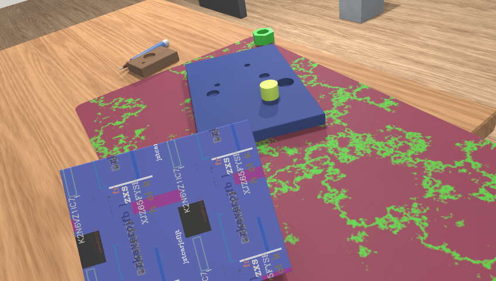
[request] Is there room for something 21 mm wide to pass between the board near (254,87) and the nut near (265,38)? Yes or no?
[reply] Yes.
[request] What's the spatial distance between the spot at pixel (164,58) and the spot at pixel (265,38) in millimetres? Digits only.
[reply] 168
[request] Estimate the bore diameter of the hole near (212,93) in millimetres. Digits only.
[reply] 17
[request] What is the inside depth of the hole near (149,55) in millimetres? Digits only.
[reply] 4
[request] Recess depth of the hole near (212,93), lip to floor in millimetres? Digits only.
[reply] 4
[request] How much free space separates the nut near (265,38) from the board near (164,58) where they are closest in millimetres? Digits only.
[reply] 131
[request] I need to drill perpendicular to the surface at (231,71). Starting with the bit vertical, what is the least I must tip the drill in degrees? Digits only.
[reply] 0
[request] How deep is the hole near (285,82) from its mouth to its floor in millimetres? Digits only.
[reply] 8
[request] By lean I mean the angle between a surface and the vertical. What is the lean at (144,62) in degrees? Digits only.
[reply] 90
